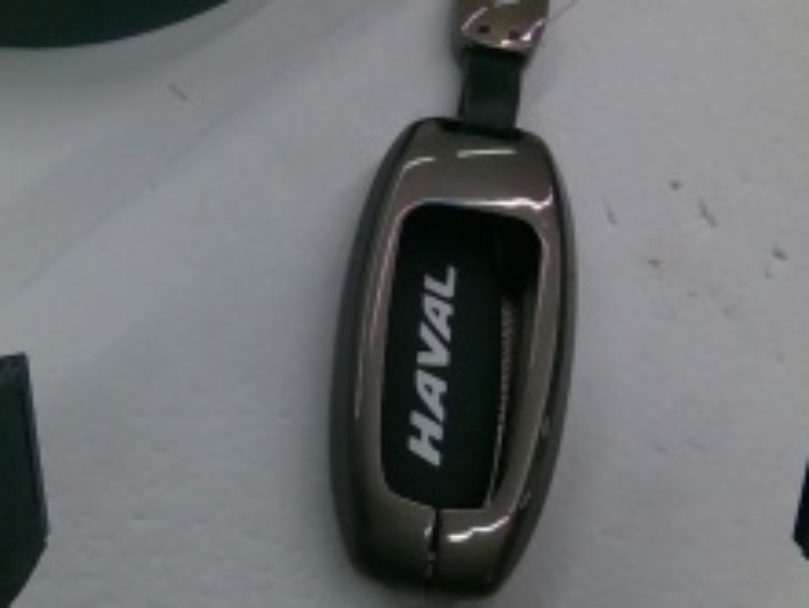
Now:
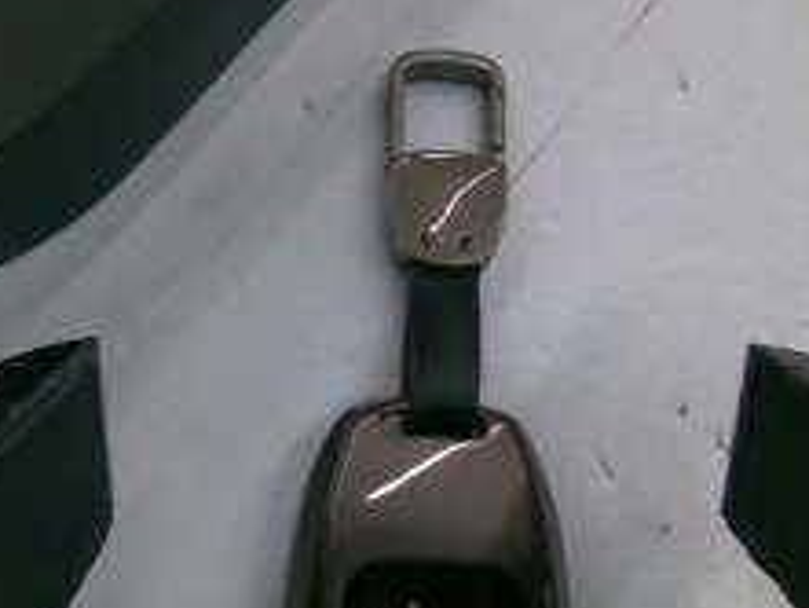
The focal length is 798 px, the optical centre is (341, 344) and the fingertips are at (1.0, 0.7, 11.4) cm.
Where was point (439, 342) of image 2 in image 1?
[487, 91]
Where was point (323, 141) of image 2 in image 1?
out of view
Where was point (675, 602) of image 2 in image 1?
[659, 314]
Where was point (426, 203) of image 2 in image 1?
[483, 6]
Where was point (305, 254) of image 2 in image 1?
[388, 48]
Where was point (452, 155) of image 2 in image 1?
out of view
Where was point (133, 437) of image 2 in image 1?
[241, 153]
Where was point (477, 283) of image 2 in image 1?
[520, 75]
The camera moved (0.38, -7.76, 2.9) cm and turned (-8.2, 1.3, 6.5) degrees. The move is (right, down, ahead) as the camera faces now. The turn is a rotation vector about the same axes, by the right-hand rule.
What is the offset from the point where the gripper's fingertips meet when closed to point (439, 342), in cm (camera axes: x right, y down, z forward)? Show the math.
In image 1: (487, 91)
Lens distortion: small
Without the rotation = (487, 91) rotated by (8.2, -1.3, -6.5) degrees = (439, -55)
Parallax in y = -55 - 342 = -397 px
Pixels from centre = -55 - 344 = -399 px
Depth = (focal length * move down - pixels from centre * move ahead) / parallax = (798 * (-7.76) - (-399) * 2.9) / (-397) = (-6192.48 - (-1157.1)) / (-397) = -5035.38 / (-397) = 12.7 cm
Right of the camera = (x - centre x) * depth / focal length = (439 - 341) * 12.7 / 798 = 1.6 cm
Down from the camera = (y - centre y) * depth / focal length = (342 - 344) * 12.7 / 798 = 0.0 cm
From the fingertips = (right, down, depth) - fingertips = (1.6, 0.0, 12.7) - (1.0, 0.7, 11.4) = (0.6, -0.7, 1.3) cm
Would closing now pinch that exact spot? no
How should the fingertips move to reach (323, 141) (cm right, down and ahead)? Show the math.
In image 1: out of view, so can't triangulate
Depth ~ 14.6 cm
Right of the camera = (x - centre x) * depth / focal length = (323 - 341) * 14.6 / 798 = -0.3 cm
Down from the camera = (y - centre y) * depth / focal length = (141 - 344) * 14.6 / 798 = -3.7 cm
From the fingertips = (right, down, depth) - fingertips = (-0.3, -3.7, 14.6) - (1.0, 0.7, 11.4) = (-1.3, -4.4, 3.2) cm
Would closing now pinch that exact spot? no
